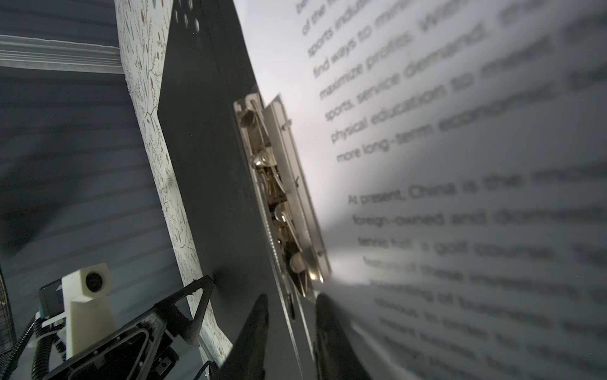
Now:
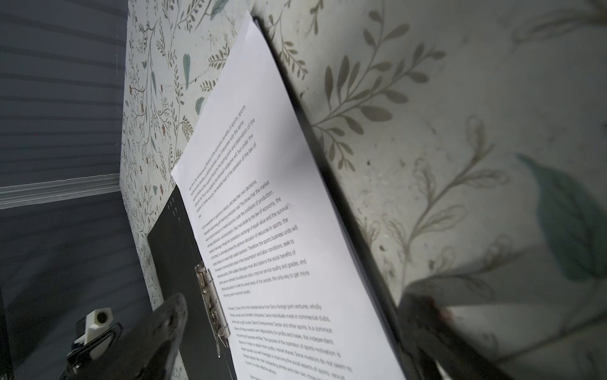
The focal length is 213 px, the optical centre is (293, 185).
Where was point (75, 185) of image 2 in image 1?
[63, 52]
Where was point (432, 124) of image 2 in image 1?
out of view
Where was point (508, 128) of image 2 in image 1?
out of view
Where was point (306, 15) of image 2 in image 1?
out of view
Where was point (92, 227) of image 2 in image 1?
[89, 112]
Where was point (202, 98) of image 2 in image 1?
out of view
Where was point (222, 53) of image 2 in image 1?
out of view
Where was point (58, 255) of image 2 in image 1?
[48, 138]
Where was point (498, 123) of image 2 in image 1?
out of view
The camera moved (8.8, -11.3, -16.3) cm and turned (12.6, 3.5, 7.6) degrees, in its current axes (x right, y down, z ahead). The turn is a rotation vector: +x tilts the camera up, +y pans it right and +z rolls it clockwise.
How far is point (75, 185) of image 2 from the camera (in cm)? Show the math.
Same point in image 1: (63, 52)
Lens distortion: small, but non-square pixels can throw off triangulation
Estimated depth ≈ 70.3 cm
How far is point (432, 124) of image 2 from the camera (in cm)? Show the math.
Same point in image 1: out of view, so can't triangulate
Estimated depth ≈ 7.6 cm
